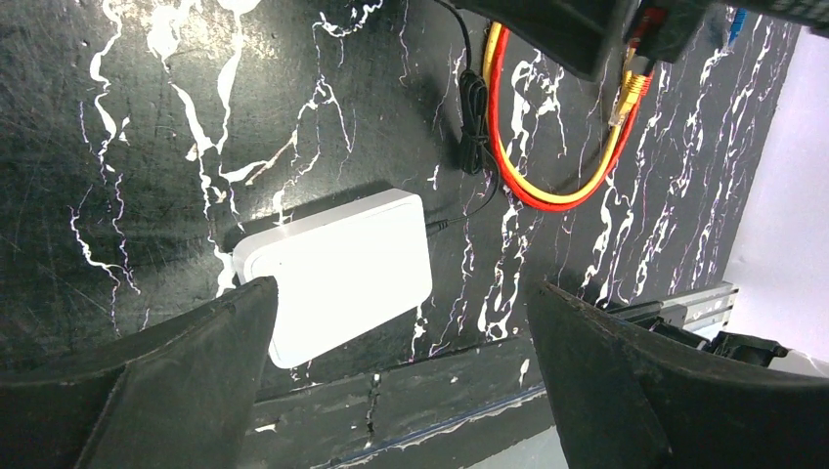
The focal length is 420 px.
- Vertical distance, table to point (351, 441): 0.000 m.
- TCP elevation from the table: 0.098 m.
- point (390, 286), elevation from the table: 0.023 m.
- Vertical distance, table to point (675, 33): 0.134 m.
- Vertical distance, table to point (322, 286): 0.023 m.
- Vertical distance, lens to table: 0.211 m.
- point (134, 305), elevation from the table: 0.000 m.
